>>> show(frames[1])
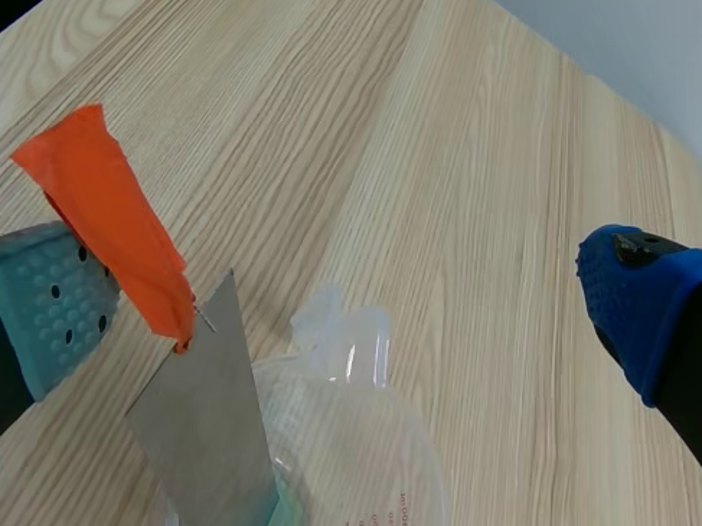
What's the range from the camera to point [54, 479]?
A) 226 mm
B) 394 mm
A
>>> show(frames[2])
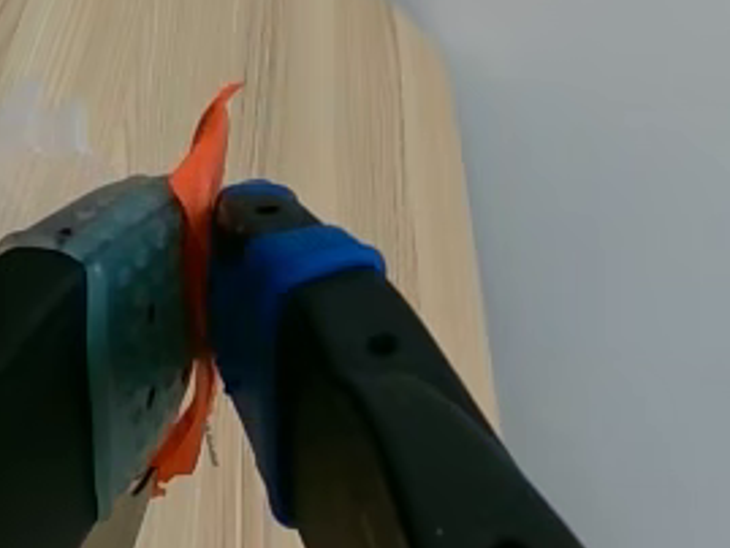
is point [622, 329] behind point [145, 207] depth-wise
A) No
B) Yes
B
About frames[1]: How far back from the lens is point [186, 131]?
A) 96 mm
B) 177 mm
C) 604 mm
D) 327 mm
D
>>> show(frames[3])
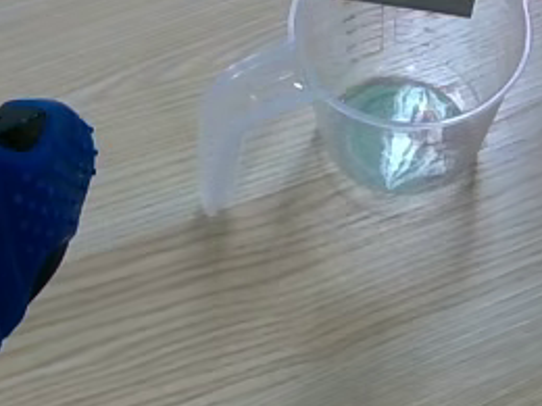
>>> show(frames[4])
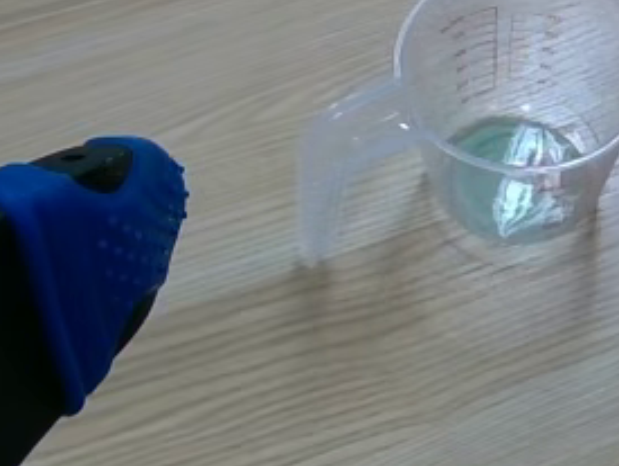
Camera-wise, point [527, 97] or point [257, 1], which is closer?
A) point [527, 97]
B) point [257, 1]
A
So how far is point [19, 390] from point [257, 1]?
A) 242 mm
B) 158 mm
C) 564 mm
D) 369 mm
D
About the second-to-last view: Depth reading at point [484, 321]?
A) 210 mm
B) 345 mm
B
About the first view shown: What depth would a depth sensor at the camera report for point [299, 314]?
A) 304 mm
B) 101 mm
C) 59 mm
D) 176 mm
A
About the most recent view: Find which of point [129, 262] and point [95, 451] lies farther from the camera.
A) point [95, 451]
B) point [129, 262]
A
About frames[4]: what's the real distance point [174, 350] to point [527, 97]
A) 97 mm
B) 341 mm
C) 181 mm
C
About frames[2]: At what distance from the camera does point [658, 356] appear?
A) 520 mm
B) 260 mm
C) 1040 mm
C
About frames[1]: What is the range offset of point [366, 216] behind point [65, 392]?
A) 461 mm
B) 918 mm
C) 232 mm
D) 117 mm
D
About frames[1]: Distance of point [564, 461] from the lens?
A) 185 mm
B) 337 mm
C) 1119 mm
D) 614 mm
B
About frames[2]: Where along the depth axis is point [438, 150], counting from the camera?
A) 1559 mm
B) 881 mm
B
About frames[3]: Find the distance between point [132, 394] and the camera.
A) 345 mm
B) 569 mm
A
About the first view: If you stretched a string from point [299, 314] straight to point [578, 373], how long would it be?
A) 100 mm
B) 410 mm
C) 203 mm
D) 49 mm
C
